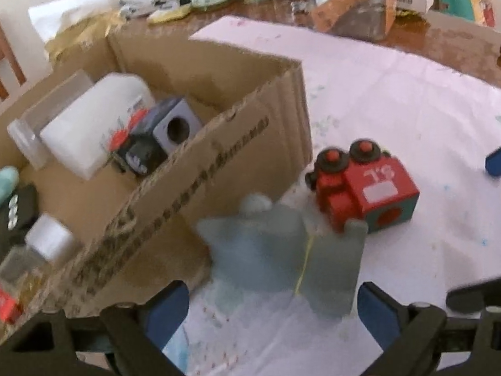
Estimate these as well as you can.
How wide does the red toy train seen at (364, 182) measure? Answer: 5.3 cm
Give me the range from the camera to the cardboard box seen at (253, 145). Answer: 16.2 cm
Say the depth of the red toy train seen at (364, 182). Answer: 17.7 cm
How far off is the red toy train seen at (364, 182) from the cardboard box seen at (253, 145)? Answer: 6.2 cm
